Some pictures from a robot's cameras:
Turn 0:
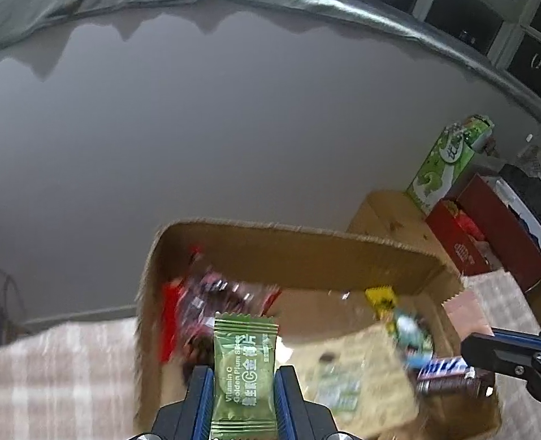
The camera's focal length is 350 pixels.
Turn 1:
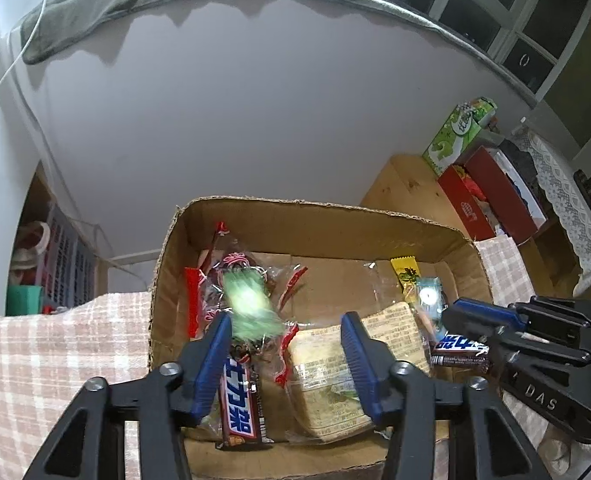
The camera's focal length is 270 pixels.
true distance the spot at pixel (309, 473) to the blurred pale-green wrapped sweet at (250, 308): 4.1 in.
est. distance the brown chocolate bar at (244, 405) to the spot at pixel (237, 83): 20.2 in.
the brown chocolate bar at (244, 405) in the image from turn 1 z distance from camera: 5.5 in.
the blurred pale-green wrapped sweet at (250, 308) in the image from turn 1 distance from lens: 5.9 in.
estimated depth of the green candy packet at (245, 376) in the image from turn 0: 4.4 in.
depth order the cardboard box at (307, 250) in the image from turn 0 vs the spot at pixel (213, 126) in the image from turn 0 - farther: The spot at pixel (213, 126) in the image from turn 0.
